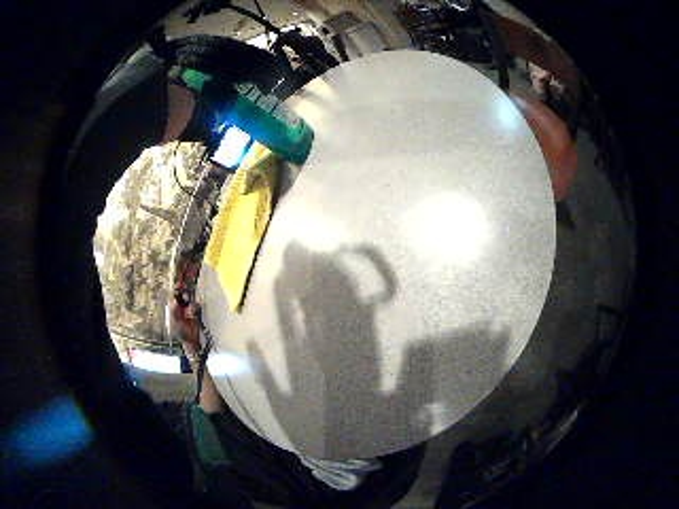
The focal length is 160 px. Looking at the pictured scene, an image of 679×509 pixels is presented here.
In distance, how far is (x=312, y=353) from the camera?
0.308 ft

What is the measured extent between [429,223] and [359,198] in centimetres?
4.8

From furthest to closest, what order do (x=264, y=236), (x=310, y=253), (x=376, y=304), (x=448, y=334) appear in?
(x=264, y=236), (x=310, y=253), (x=376, y=304), (x=448, y=334)

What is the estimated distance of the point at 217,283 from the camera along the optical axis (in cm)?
22.2

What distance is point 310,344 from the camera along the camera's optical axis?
97 millimetres

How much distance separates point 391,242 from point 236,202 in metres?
0.278

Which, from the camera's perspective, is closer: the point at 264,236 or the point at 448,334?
the point at 448,334

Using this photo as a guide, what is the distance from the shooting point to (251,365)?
13.1 centimetres

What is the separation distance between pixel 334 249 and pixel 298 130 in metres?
0.135

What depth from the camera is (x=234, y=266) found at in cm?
18.9

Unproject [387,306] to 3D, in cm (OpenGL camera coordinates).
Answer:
(2.1, -3.1, -7.6)

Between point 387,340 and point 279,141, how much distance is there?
18.6 cm

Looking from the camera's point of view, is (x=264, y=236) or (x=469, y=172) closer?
(x=469, y=172)

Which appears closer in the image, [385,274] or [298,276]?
[385,274]

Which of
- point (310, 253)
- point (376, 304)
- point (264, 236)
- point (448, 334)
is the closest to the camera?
point (448, 334)

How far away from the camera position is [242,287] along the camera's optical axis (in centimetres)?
15.8

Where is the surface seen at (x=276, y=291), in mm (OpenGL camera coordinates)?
(-59, -41, -130)

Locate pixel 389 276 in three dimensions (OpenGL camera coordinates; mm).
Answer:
(23, -16, -80)

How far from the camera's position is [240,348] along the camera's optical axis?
5.82 inches

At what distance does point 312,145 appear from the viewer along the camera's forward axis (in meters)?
0.157

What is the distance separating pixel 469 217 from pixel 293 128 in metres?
0.172

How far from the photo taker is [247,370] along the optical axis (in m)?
0.134

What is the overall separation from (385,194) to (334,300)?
72mm
